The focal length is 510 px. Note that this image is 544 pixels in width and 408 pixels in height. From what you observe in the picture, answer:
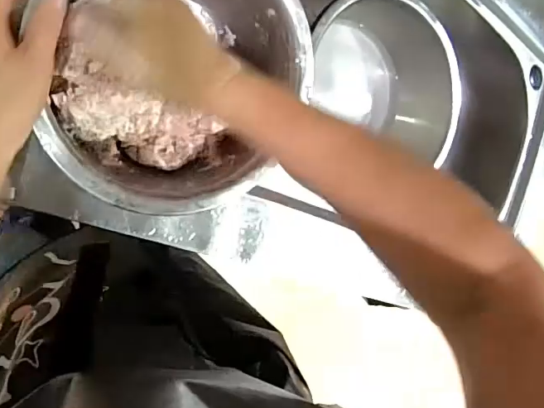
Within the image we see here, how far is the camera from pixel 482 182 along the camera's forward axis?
85.8 cm

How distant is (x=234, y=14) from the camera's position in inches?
16.15

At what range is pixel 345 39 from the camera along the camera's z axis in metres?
0.680

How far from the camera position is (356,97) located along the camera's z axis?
69.5cm

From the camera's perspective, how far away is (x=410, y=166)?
0.963 ft

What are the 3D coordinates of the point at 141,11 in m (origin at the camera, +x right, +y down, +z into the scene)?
(-0.076, -0.120, 0.292)

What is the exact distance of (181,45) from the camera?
11.53 inches

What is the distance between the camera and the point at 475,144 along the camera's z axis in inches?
32.21

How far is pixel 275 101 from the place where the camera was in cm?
30.9

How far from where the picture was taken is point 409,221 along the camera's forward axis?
270 mm
